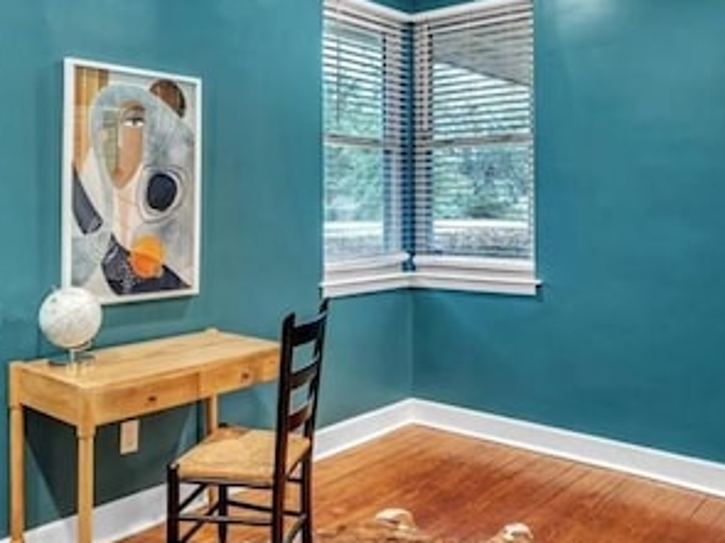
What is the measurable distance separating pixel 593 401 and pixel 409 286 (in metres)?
1.20

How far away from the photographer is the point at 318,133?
3.57 metres

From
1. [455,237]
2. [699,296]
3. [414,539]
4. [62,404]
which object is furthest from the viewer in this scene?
[455,237]

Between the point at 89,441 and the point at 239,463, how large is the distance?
503 mm

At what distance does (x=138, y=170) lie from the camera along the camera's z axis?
2.70 meters

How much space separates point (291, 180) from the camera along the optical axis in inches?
135

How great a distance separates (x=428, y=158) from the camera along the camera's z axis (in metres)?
4.24

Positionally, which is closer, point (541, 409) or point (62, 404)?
point (62, 404)

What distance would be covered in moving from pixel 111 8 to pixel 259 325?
1.56 m

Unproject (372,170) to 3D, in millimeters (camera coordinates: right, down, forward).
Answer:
(46, -599, 4038)

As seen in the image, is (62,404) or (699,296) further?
(699,296)

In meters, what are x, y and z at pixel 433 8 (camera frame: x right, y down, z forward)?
(0.42, -1.59, 4.10)

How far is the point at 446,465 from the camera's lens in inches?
145

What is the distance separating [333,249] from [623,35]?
183cm

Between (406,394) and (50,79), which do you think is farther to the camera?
(406,394)

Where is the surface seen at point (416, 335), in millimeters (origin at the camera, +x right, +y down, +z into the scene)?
(313, 369, 4328)

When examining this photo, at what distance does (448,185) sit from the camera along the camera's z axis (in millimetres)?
4183

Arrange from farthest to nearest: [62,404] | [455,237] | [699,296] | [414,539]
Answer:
[455,237]
[699,296]
[414,539]
[62,404]

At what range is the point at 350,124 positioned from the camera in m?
3.84

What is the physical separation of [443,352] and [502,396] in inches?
16.5

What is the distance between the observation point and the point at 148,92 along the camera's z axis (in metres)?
2.71

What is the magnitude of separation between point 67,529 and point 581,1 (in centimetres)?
337

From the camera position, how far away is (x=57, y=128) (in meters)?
2.46
